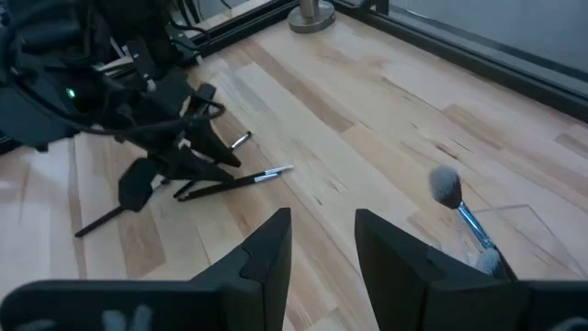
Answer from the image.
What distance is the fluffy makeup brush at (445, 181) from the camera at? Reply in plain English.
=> 0.197 m from the camera.
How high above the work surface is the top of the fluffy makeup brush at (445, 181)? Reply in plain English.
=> Its top is 0.118 m up.
